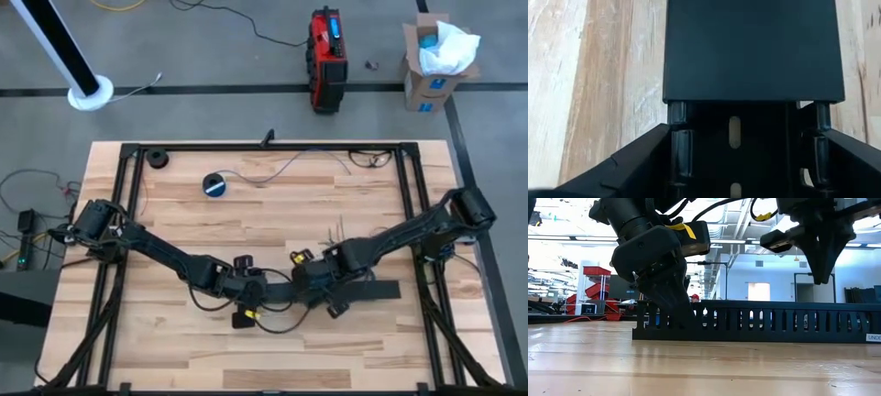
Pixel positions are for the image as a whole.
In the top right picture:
Which is farther away in this picture, the plain lid seen at [752, 16] or pixel [876, 107]?
Answer: Pixel [876, 107].
Estimate the distance from the camera to pixel [651, 9]. Give it in metres.
Answer: Approximately 0.131 m.
How much farther from the camera is pixel [630, 94] than pixel [750, 122]? Give it in metres.
Answer: Approximately 0.025 m.
Roughly how far is the plain lid seen at [752, 16] from pixel [630, 94] in the actual scene? Give it in metres.
Answer: Approximately 0.066 m.
